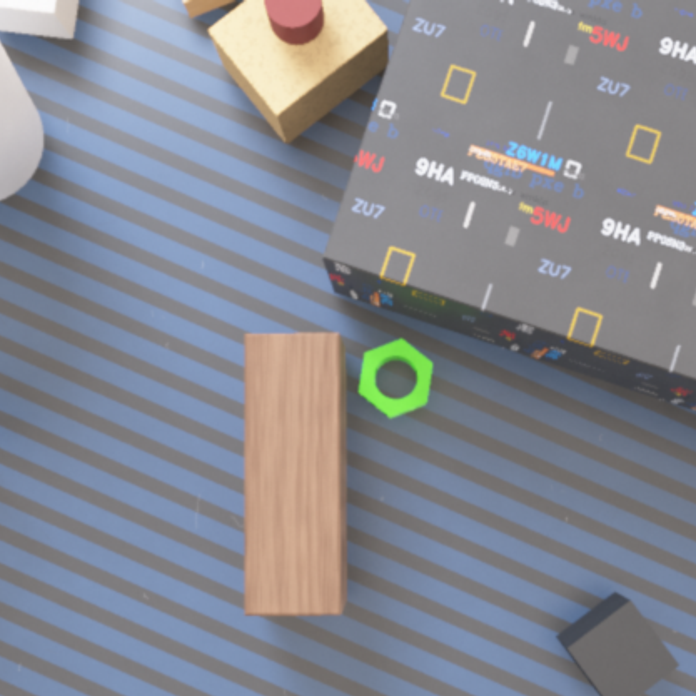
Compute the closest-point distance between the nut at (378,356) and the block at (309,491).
0.3 in
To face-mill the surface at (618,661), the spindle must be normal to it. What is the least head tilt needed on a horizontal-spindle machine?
90 deg
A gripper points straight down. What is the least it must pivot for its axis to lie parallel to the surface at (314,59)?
90 deg
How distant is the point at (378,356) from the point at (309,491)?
3.1 in
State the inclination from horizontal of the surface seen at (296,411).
0 deg
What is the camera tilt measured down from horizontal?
83 deg
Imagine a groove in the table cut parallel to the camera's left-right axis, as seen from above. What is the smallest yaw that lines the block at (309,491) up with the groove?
90 deg
